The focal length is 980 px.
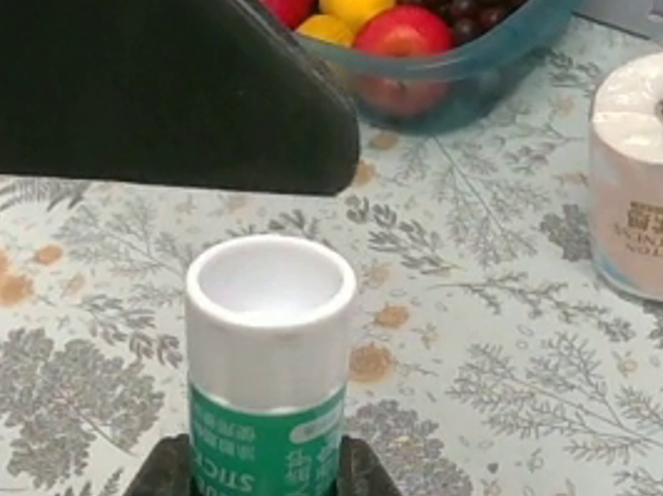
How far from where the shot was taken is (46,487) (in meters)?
0.578

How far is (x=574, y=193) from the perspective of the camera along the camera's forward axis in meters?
0.669

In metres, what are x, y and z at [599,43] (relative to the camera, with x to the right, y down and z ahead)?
(0.205, -0.155, 0.778)

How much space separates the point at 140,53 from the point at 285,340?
0.209ft

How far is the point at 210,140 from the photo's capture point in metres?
0.148

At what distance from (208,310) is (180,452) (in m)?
0.033

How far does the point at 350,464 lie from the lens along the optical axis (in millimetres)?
125

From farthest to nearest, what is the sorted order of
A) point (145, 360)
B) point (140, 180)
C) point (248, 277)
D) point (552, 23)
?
point (552, 23), point (145, 360), point (140, 180), point (248, 277)

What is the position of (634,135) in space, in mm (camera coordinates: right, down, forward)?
(161, -59, 538)

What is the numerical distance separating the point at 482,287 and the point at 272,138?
495 mm

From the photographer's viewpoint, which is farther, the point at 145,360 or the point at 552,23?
the point at 552,23

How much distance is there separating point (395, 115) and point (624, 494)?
0.340 metres

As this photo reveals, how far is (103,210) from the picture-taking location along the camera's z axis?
75.3cm

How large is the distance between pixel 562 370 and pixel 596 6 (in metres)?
0.367

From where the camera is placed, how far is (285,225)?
2.295 feet

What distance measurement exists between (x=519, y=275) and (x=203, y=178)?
49.6 cm

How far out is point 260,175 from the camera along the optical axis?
0.478ft

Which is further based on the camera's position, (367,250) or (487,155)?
(487,155)

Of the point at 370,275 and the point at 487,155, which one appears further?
the point at 487,155

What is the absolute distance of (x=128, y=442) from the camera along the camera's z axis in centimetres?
58.9

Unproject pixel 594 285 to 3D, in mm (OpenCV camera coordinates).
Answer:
(161, 24, 610)

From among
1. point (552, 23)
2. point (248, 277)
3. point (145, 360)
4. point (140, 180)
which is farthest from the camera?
point (552, 23)

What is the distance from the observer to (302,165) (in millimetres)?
142
